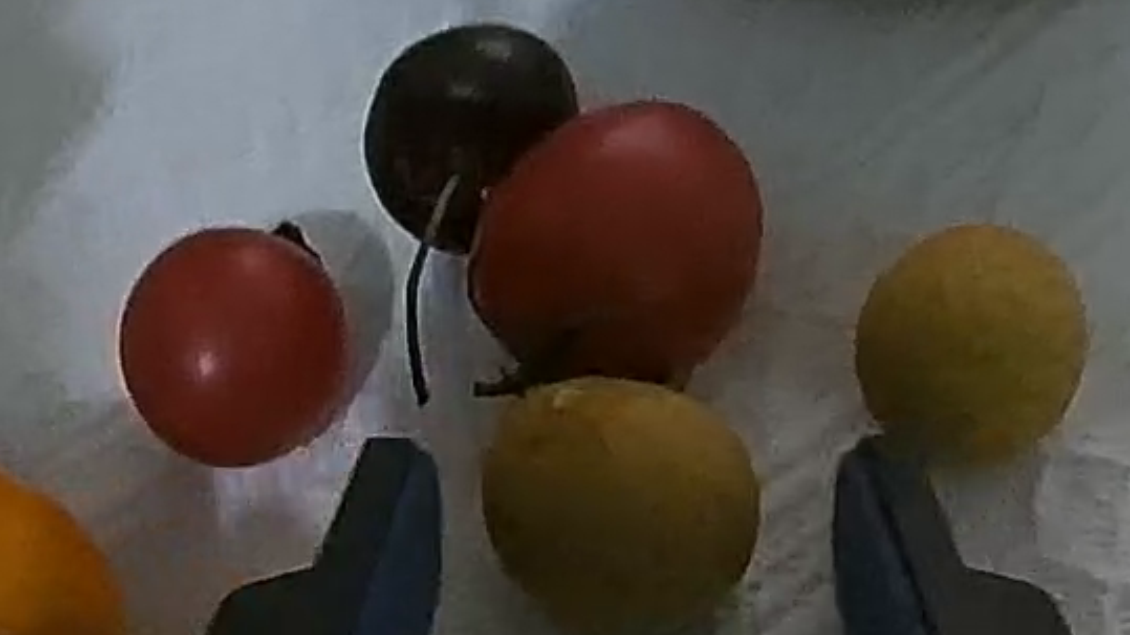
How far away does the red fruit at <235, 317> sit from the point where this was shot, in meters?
0.132 meters.

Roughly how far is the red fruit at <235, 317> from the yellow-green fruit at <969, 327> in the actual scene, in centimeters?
7.6 centimeters or so.

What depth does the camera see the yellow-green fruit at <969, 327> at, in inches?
Looks like 4.7 inches.

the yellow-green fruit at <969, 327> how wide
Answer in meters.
It's about 0.023 meters across.

